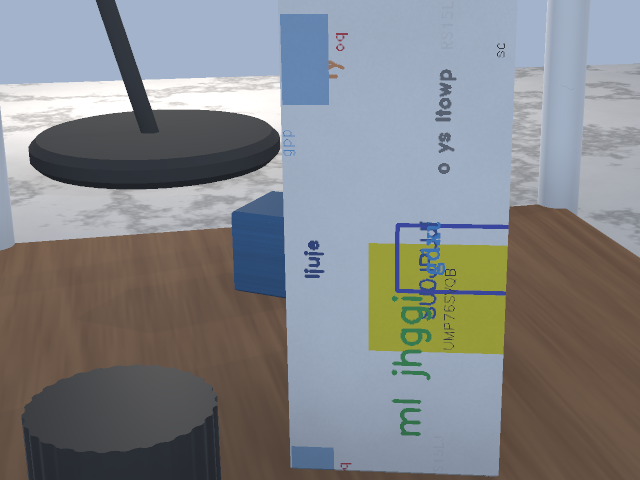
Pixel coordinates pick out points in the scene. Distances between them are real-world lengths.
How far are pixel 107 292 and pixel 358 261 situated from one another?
190mm

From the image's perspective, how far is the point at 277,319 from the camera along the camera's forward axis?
42.0cm

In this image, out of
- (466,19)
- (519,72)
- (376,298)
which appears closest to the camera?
(466,19)

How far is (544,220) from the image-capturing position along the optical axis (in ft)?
1.763

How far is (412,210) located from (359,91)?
3.4 centimetres

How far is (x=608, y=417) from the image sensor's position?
33.9cm

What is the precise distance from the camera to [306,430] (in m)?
0.307

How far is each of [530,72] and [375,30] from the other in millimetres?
782

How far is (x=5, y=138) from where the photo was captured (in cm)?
78.5

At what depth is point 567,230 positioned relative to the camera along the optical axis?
0.521 metres

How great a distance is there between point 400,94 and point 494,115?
0.024 m

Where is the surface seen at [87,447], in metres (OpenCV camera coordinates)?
(-0.058, 0.052, 0.270)

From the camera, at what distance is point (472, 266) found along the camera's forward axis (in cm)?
28.6

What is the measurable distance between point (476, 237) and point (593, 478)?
0.079m

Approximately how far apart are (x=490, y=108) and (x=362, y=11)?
0.040 meters

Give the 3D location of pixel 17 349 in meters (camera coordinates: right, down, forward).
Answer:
(-0.111, 0.040, 0.396)

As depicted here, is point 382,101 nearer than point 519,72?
Yes

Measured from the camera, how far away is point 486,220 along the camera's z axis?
0.282m

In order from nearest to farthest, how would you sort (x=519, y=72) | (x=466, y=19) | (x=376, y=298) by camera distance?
(x=466, y=19), (x=376, y=298), (x=519, y=72)

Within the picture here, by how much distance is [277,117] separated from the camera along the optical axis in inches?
33.11

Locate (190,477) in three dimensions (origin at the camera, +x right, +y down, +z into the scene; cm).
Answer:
(-3.3, 6.1, 28.0)

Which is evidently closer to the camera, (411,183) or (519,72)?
(411,183)

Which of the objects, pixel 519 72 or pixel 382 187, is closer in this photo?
pixel 382 187
